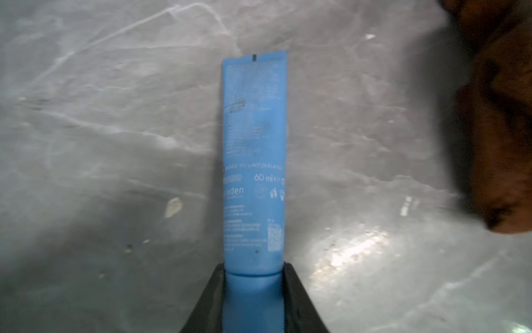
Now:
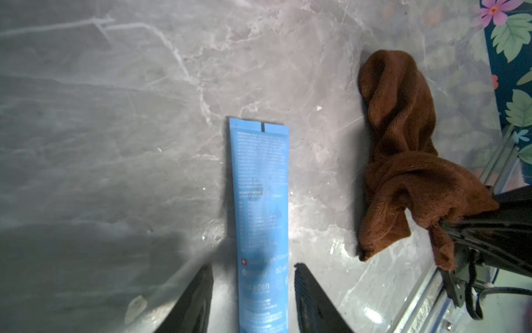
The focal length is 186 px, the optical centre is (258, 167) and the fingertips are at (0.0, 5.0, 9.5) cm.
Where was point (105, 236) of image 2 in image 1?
[160, 145]
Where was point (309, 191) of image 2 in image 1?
[359, 128]
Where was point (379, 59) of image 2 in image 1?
out of view
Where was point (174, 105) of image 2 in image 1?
[213, 52]
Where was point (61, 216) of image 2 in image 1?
[138, 128]
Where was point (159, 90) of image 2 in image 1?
[203, 44]
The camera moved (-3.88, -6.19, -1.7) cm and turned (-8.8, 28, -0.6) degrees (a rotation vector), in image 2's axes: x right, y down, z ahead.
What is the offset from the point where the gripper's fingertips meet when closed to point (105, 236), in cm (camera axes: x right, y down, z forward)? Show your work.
Match in image 1: (160, 145)
Lens distortion: small
Without the rotation = (160, 145) rotated by (8.8, -28, 0.6) degrees = (-26, 90)
Shift in y = 90 - 236 = -146 px
Pixels from centre = 90 - 167 = -77 px
Depth = (focal length * move down - pixels from centre * move ahead) / shift = (186 * (-6.19) - (-77) * (-1.7)) / (-146) = (-1151.34 - 130.9) / (-146) = -1282.24 / (-146) = 8.8 cm
Right of the camera ≈ -7.2 cm
Down from the camera ≈ 3.0 cm
Offset = (right, down, depth) - fingertips = (-7.2, 3.0, 8.8) - (0.0, 5.0, 9.5) = (-7.2, -2.0, -0.7) cm
If I closed now, would that point be between the fingertips? no
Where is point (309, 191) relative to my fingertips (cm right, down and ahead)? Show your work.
Match in image 1: (359, 128)
Lens distortion: small
Without the rotation = (359, 128) rotated by (8.8, -28, 0.6) degrees = (262, 104)
Shift in y = 104 - 191 = -87 px
Pixels from centre = 104 - 167 = -63 px
Depth = (focal length * move down - pixels from centre * move ahead) / shift = (186 * (-6.19) - (-63) * (-1.7)) / (-87) = (-1151.34 - 107.1) / (-87) = -1258.44 / (-87) = 14.5 cm
Right of the camera ≈ 4.0 cm
Down from the camera ≈ 1.7 cm
Offset = (right, down, depth) - fingertips = (4.0, 1.7, 14.5) - (0.0, 5.0, 9.5) = (4.0, -3.3, 5.0) cm
If I closed now, would that point be between the fingertips? no
